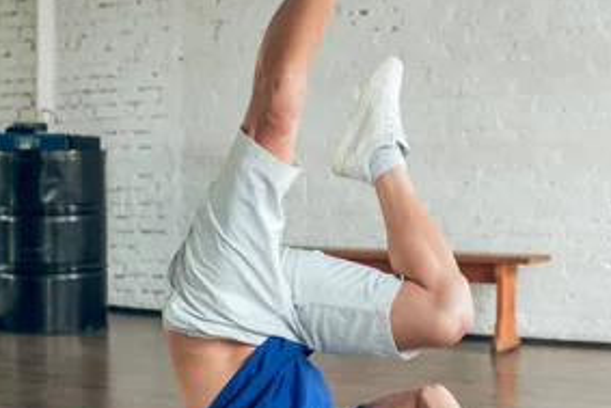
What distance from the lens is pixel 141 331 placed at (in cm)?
621

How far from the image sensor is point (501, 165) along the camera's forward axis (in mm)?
5818

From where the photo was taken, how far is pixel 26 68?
7109 mm

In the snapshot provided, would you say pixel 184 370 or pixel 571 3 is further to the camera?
pixel 571 3

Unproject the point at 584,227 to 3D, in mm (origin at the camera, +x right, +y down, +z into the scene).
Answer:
(1448, 124, 5638)

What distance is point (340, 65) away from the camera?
6.26 metres

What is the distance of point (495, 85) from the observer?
5.82 meters

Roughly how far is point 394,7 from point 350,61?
39cm

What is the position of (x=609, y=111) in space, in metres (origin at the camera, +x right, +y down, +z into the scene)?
(1.56, -0.48, 5.57)

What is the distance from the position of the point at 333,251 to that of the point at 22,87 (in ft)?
8.32

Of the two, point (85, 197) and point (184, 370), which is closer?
point (184, 370)

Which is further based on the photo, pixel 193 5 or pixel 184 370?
pixel 193 5

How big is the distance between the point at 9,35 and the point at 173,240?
172 cm

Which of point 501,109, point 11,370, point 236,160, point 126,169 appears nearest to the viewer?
point 236,160

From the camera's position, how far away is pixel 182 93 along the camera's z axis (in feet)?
22.4

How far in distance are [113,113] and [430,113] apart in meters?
2.21

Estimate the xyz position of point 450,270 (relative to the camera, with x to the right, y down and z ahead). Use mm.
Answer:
(340, 158, 2554)

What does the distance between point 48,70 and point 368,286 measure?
16.7ft

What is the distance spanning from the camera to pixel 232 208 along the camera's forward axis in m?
2.52

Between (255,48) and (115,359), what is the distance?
7.30 ft

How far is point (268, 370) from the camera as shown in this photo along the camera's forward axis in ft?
8.33

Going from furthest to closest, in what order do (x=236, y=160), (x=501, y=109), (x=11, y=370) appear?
(x=501, y=109), (x=11, y=370), (x=236, y=160)

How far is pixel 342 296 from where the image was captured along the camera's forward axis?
259 centimetres
